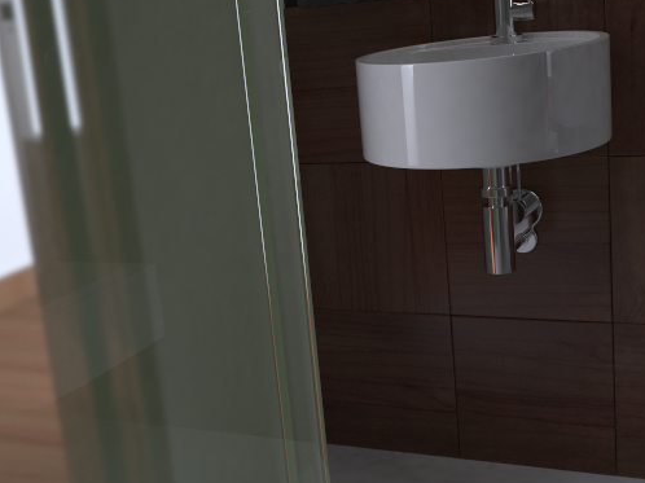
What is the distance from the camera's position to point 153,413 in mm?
591

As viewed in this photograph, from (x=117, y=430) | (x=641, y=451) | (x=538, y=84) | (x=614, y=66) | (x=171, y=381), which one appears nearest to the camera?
(x=117, y=430)

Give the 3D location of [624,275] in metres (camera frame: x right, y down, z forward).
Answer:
(0.56, 0.06, 2.20)

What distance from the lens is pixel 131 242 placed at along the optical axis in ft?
1.88

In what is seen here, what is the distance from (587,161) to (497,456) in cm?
64

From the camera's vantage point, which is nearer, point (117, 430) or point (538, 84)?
point (117, 430)

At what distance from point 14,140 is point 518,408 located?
1.97 metres

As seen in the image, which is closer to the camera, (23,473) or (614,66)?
(23,473)

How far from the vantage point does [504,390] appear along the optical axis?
2.35 m

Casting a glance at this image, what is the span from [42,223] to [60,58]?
0.08m

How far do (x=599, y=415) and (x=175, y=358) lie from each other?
1804 mm

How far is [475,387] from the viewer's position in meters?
2.38

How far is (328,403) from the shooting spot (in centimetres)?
254

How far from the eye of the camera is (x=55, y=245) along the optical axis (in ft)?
1.69

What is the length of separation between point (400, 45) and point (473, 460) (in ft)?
2.84

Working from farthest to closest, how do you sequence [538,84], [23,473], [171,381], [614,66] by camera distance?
[614,66], [538,84], [171,381], [23,473]

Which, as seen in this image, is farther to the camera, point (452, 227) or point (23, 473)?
point (452, 227)

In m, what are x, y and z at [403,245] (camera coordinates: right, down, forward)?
(0.16, 0.01, 2.37)

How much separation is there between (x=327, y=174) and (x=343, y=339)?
36 cm

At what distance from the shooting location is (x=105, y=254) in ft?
1.81

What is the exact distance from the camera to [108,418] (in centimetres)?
55

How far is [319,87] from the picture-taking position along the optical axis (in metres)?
2.35

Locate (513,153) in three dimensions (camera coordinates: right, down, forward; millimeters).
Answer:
(292, -135, 1821)
